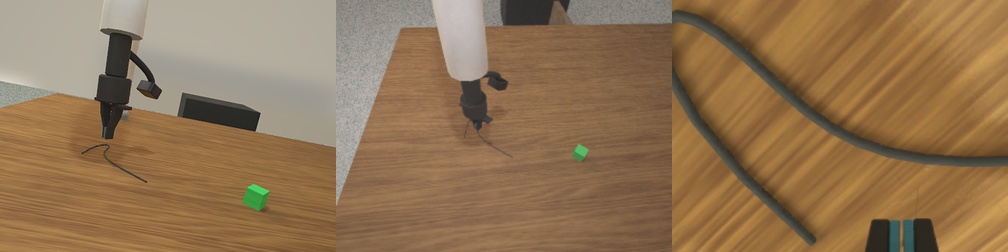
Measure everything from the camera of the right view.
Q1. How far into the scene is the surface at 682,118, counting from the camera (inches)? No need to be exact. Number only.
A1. 6

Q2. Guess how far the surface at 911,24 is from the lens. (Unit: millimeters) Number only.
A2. 132

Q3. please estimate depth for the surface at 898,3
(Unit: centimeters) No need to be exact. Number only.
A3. 13

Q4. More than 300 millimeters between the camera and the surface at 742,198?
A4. No

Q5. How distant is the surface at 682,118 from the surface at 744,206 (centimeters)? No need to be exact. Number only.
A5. 4

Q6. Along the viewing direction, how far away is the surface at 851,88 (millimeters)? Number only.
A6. 142

